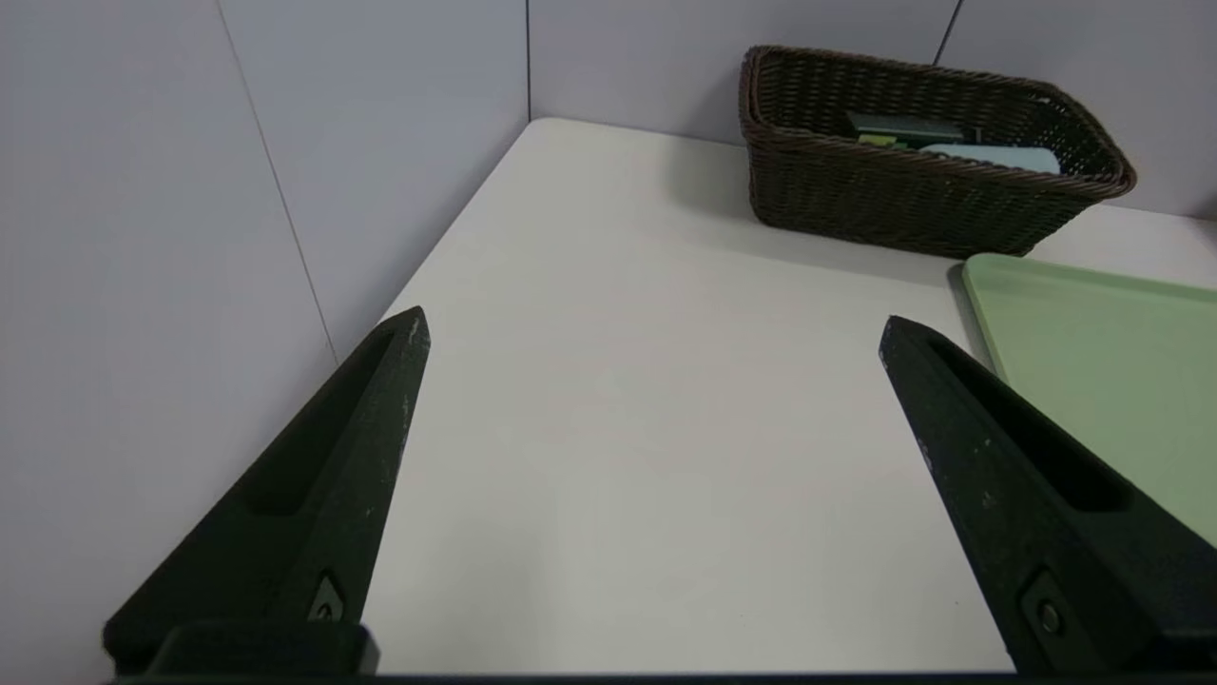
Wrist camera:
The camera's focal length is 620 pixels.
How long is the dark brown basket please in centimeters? 27.6
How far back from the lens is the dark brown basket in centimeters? 48.5
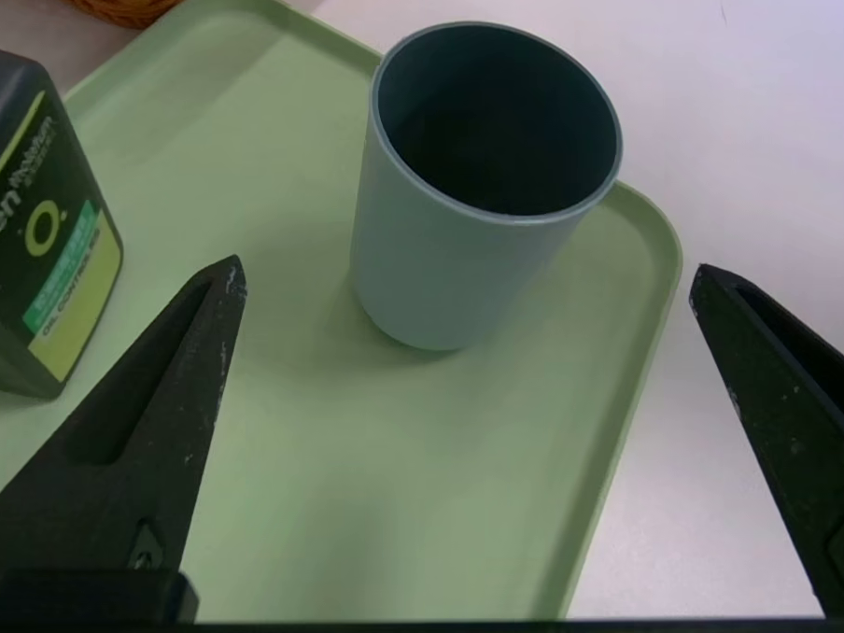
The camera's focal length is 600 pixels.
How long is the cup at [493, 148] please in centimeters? 10.9
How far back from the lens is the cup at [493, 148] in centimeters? 21.4
